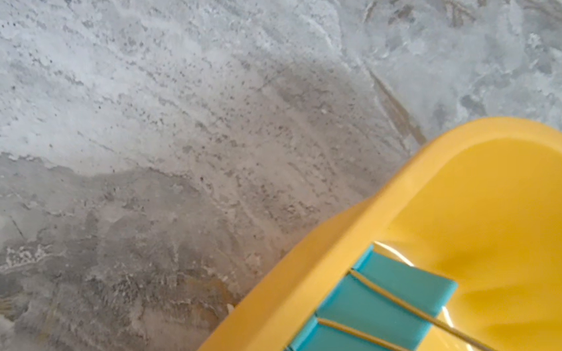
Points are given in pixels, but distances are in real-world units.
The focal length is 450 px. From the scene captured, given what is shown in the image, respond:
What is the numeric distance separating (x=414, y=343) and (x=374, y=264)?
0.027 metres

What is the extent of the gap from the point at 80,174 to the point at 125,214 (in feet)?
0.062

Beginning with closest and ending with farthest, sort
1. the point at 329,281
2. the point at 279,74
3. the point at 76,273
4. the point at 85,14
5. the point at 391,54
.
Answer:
the point at 329,281 → the point at 76,273 → the point at 85,14 → the point at 279,74 → the point at 391,54

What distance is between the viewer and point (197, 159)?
6.18 inches

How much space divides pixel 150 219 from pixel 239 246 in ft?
0.108

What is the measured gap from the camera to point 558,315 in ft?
0.543

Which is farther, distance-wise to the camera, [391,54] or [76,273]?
[391,54]

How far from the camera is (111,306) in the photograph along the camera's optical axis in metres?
0.129

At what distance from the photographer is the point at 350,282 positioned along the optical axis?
15.9cm

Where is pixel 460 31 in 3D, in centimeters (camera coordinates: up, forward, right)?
(5.8, 24.1, 7.4)

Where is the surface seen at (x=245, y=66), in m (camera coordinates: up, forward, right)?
(0.038, 0.177, -0.015)

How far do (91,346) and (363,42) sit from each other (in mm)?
157

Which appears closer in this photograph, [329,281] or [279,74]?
[329,281]

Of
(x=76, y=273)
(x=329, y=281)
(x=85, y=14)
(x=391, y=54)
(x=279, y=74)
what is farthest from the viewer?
(x=391, y=54)

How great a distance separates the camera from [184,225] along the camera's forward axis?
0.148 meters

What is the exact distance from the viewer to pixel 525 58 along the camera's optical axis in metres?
0.258

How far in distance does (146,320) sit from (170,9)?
10.5 centimetres

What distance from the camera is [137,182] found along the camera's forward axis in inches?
5.65

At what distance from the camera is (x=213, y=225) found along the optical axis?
15.4 cm

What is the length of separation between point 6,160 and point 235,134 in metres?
0.080

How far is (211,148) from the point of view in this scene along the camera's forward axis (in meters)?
0.161

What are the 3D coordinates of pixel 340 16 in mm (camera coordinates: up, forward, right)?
(59, 207, 20)
